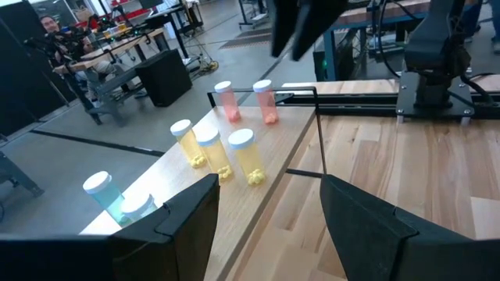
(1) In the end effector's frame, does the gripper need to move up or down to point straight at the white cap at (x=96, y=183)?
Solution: Down.
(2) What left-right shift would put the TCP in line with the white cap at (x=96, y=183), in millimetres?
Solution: Left 170 mm.
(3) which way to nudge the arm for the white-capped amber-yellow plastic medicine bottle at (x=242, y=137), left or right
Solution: Left.
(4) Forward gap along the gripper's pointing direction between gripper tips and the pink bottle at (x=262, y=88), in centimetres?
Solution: ~25.5 cm.
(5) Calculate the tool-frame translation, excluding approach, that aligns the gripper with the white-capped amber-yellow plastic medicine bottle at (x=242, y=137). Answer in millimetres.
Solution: Left 20 mm, then down 27 mm.
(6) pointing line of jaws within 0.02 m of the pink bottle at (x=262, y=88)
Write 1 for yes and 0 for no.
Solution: 1
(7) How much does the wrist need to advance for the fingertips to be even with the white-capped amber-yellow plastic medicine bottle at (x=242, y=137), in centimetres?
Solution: ~14.3 cm.
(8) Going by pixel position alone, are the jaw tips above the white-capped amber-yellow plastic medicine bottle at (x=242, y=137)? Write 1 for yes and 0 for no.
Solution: 0.
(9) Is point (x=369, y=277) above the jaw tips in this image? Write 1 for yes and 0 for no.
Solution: 0.
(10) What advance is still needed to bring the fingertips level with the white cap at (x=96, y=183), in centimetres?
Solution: ~13.2 cm.
